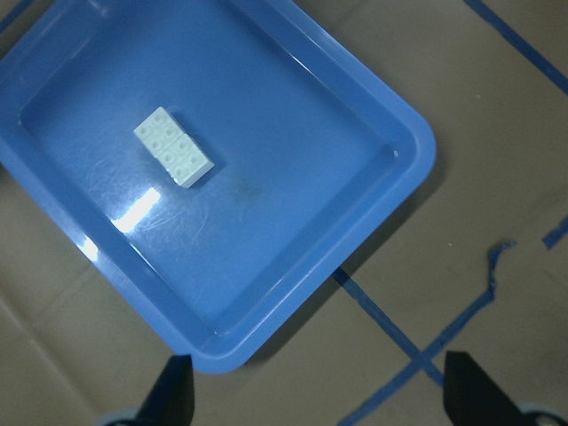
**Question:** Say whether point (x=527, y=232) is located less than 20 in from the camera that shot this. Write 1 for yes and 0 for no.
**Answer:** 1

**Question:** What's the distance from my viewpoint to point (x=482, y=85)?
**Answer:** 13.4 in

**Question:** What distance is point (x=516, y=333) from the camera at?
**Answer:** 12.7 in

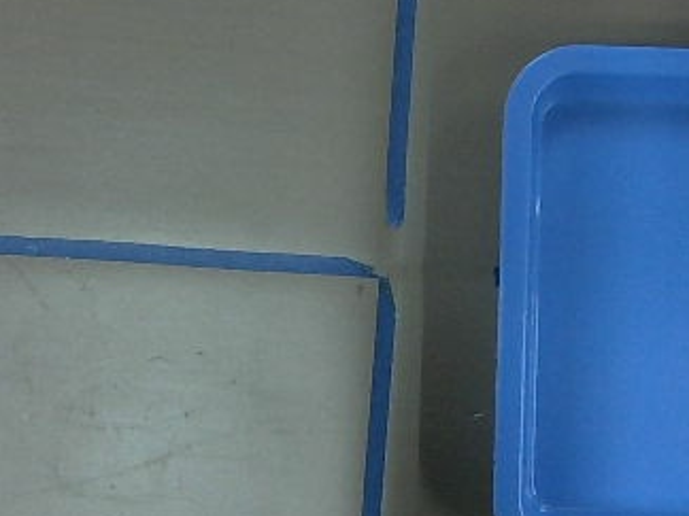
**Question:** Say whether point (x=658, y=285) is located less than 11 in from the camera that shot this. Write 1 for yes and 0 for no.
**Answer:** 0

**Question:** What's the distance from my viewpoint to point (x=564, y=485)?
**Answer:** 20.9 in

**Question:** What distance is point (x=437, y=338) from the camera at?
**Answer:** 20.8 in

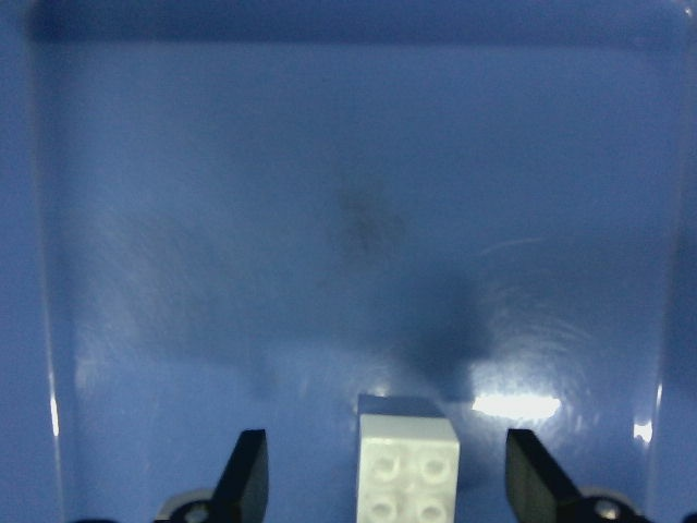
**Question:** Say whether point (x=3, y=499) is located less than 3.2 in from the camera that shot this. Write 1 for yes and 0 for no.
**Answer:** 0

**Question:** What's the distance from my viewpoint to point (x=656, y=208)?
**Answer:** 6.7 in

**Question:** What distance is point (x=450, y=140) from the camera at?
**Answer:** 6.7 in

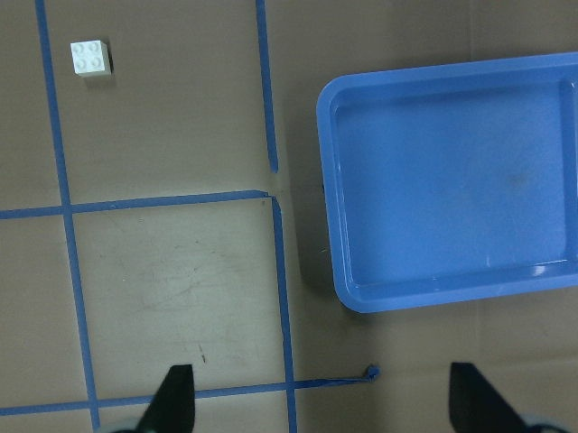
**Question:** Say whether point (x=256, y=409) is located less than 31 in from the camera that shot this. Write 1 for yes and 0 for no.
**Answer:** 1

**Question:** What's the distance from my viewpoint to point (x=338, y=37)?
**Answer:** 18.8 in

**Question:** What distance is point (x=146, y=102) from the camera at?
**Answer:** 18.8 in

